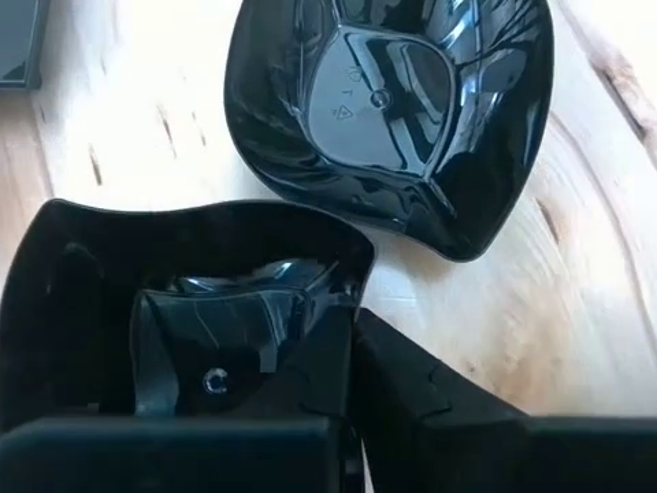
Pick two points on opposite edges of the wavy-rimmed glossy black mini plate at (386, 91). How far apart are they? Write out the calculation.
True span ≈ 8.1 cm
Edges: (230, 130), (542, 130)
Span in pixels = 542 - 230 = 312 px
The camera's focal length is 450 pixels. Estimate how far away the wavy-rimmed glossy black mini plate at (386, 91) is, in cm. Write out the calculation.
Depth = focal length × true span / span in pixels = 450 × 8.1 / 312 = 11.7 cm
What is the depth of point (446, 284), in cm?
13.1
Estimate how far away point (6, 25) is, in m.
0.15
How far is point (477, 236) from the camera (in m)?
0.11
